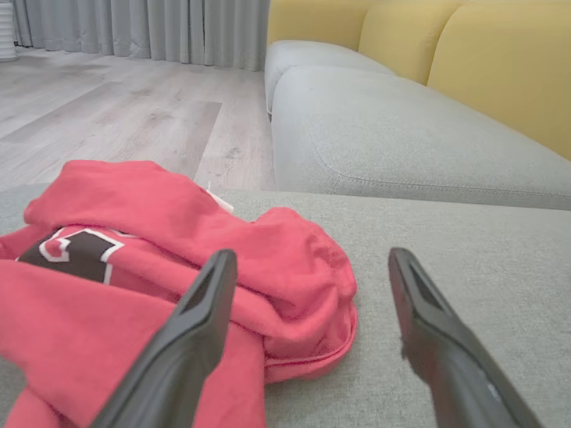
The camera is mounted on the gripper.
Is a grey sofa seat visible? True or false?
true

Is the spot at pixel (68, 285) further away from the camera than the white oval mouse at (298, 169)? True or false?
not in view

